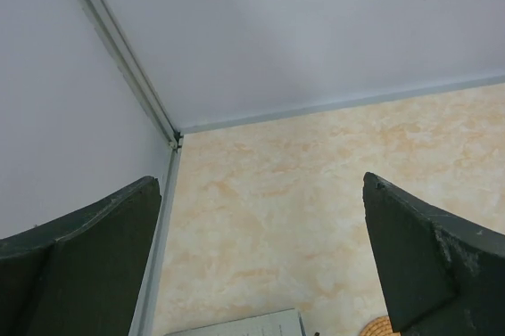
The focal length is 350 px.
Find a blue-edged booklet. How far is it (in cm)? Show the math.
Location: (235, 334)
Edges: (184, 330), (304, 330)
Span in pixels = 304 − 184 = 120 px
Real span ≈ 16.1 cm
Depth = focal length × real span ÷ span in pixels = 350 × 16.1 ÷ 120 = 47.0 cm
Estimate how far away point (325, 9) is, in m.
0.609
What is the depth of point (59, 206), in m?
0.447
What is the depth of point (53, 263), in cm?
7.5
